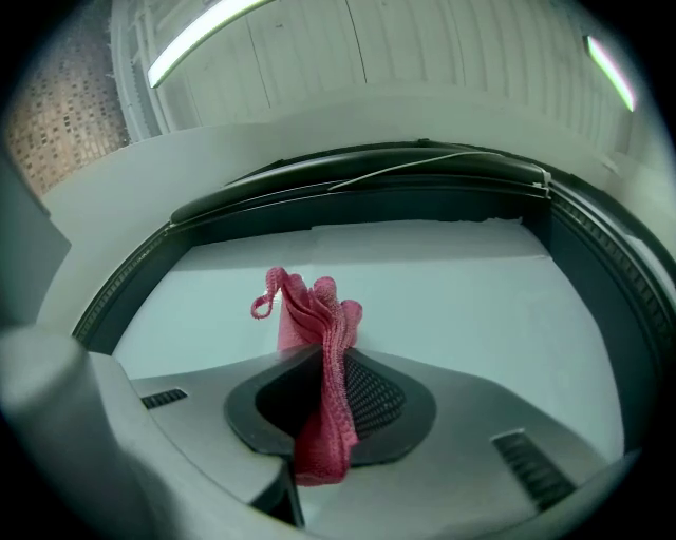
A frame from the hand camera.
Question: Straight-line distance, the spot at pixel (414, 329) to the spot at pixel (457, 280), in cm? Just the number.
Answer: 8.1

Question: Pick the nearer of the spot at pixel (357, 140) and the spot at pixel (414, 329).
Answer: spot at pixel (414, 329)

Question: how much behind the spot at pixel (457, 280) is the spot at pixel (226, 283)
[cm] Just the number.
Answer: 6.3

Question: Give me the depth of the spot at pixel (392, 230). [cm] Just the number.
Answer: 23.5

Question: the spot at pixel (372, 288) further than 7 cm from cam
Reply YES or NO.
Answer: YES

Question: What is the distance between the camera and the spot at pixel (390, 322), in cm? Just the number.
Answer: 13.5

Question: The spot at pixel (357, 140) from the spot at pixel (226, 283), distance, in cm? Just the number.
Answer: 105.7

